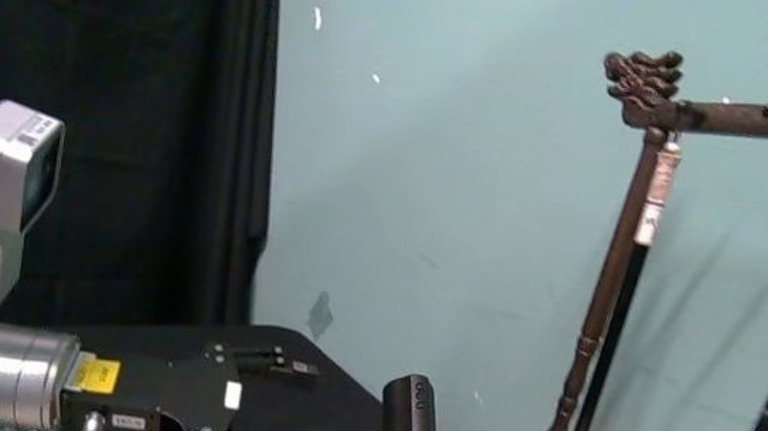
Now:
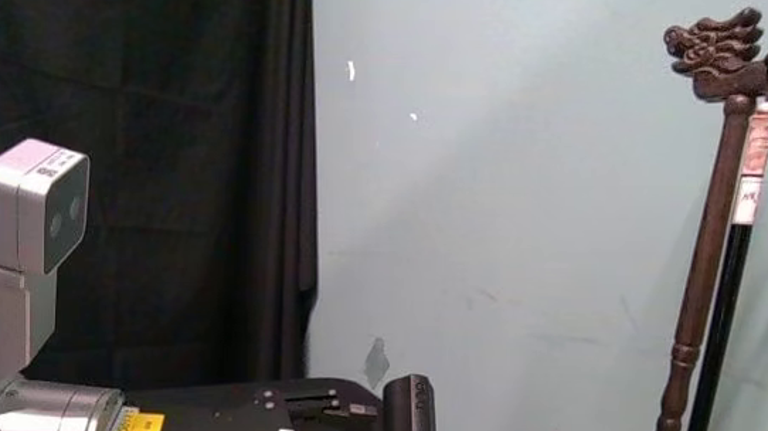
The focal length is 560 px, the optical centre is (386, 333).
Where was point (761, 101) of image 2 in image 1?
[671, 138]
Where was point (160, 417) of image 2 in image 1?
[116, 365]
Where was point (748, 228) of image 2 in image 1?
[646, 248]
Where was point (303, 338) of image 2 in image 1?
[250, 282]
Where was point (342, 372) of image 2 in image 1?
[286, 321]
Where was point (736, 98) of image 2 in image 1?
[653, 130]
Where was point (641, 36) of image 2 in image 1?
[592, 41]
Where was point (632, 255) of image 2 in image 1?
[561, 245]
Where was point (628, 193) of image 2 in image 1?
[564, 187]
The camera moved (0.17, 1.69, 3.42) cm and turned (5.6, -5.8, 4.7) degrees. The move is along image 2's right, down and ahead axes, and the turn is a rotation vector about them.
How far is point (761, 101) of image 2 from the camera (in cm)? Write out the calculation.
Match in image 1: (671, 138)
Lens distortion: small
Without the rotation = (671, 138) rotated by (-5.6, 5.8, -4.7) degrees = (720, 163)
Parallax in y = 163 - 101 = 62 px
Pixels from centre = 163 - 333 = -170 px
Depth = (focal length * move down - pixels from centre * move ahead) / parallax = (560 * 1.69 - (-170) * 3.42) / 62 = (946.4 - (-581.4)) / 62 = 1527.8 / 62 = 24.6 cm
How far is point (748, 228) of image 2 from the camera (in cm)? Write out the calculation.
Match in image 1: (646, 248)
Lens distortion: small
Without the rotation = (646, 248) rotated by (-5.6, 5.8, -4.7) degrees = (709, 276)
Parallax in y = 276 - 228 = 48 px
Pixels from centre = 276 - 333 = -57 px
Depth = (focal length * move down - pixels from centre * move ahead) / parallax = (560 * 1.69 - (-57) * 3.42) / 48 = (946.4 - (-194.94)) / 48 = 1141.34 / 48 = 23.8 cm
